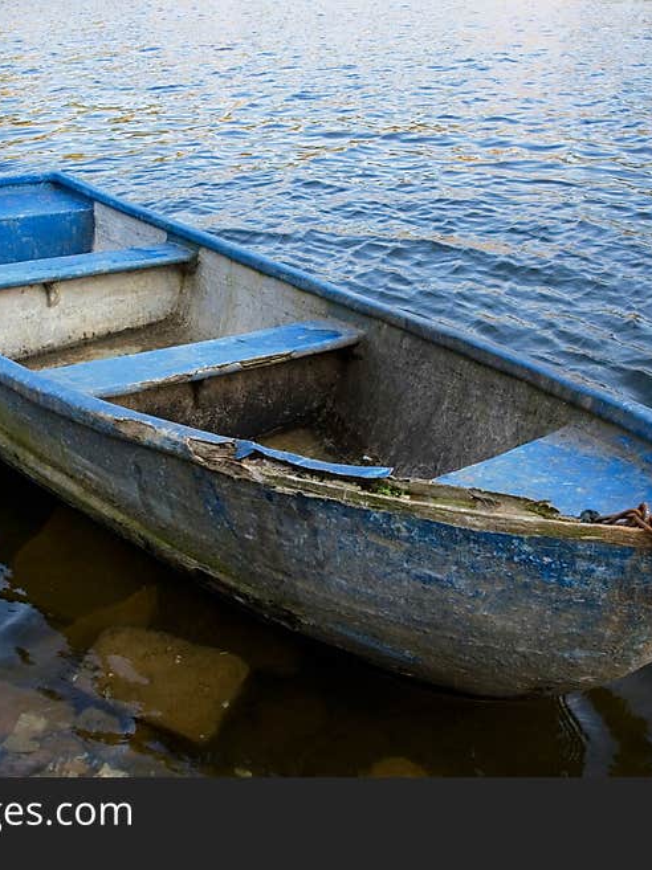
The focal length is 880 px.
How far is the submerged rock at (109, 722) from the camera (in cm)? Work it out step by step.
Edges: (75, 716), (134, 730)
True size ≈ 28.8 cm
Size in pixels = √((134 − 75)² + (730 − 716)²) = 61 px
Depth = focal length × true size / size in pixels = 880 × 28.8 / 61 = 415.5 cm
